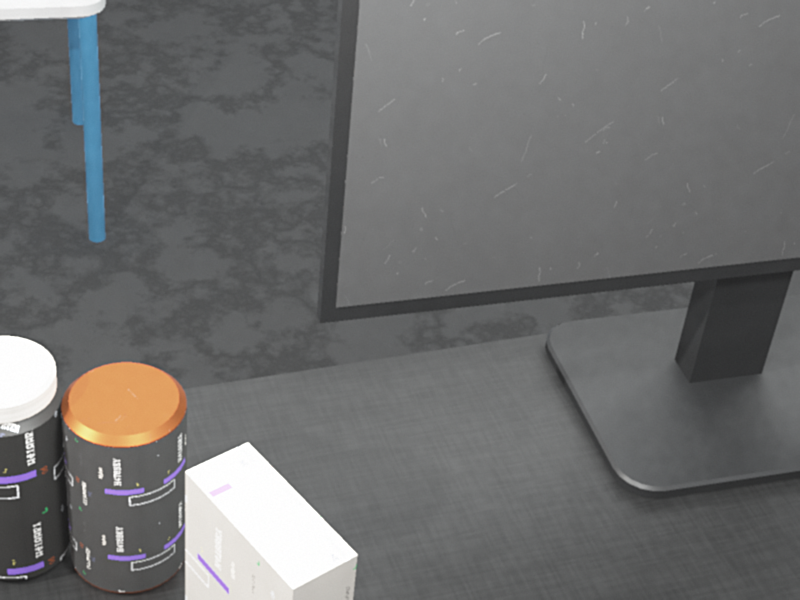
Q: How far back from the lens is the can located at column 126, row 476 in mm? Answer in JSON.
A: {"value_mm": 802}
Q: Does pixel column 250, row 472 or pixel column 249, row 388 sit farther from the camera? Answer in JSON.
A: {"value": "pixel column 249, row 388"}
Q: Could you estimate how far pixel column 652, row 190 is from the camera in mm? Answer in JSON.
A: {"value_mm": 905}
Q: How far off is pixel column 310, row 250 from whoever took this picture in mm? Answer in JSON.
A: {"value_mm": 2655}
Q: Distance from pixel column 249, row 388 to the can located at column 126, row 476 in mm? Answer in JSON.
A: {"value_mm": 214}
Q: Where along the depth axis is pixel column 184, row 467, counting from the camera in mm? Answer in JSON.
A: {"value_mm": 835}
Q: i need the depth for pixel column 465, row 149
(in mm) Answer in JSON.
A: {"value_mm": 848}
